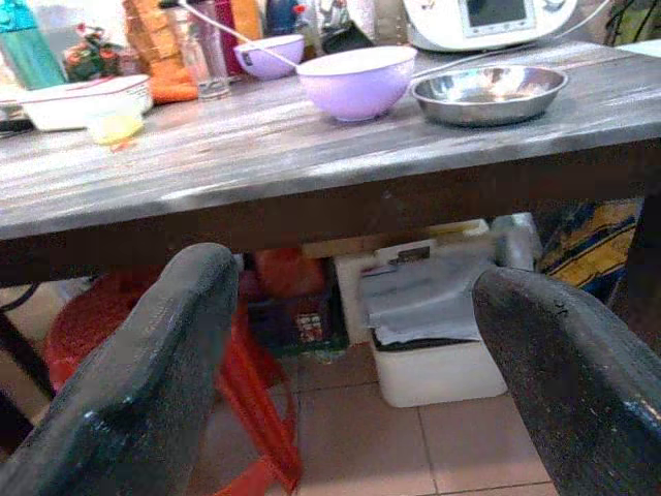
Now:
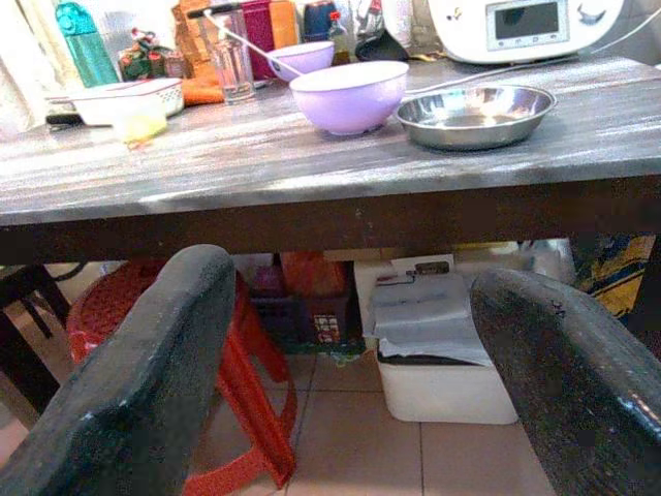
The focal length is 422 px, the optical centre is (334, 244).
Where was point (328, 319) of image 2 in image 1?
[311, 318]
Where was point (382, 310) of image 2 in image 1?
[374, 300]
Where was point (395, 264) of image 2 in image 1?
[378, 253]
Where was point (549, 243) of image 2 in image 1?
[515, 218]
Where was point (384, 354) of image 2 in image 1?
[383, 343]
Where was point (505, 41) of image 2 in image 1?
[479, 29]
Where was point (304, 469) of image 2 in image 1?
[311, 471]
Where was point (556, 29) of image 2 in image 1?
[524, 16]
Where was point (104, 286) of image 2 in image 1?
[80, 306]
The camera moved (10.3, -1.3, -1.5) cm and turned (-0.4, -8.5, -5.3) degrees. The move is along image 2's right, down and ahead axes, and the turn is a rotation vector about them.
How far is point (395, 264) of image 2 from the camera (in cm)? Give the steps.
In image 1: (378, 253)
Lens distortion: small
Corrected for the turn = (378, 253) rotated by (0.4, 8.5, 5.3) degrees = (442, 257)
Disparity in x = 442 - 395 = 47 px
Pixels from centre = 442 - 334 = 108 px
Depth = (focal length × move right - pixels from centre × move ahead) / disparity = (422 × 10.3 - 108 × (-1.5)) / 47 = (4346.6 - (-162)) / 47 = 4508.6 / 47 = 95.9 cm
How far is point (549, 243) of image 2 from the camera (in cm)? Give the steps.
In image 1: (515, 218)
Lens distortion: small
Corrected for the turn = (515, 218) rotated by (0.4, 8.5, 5.3) degrees = (597, 234)
Disparity in x = 597 - 549 = 48 px
Pixels from centre = 597 - 334 = 263 px
Depth = (focal length × move right - pixels from centre × move ahead) / disparity = (422 × 10.3 - 263 × (-1.5)) / 48 = (4346.6 - (-394.5)) / 48 = 4741.1 / 48 = 98.8 cm
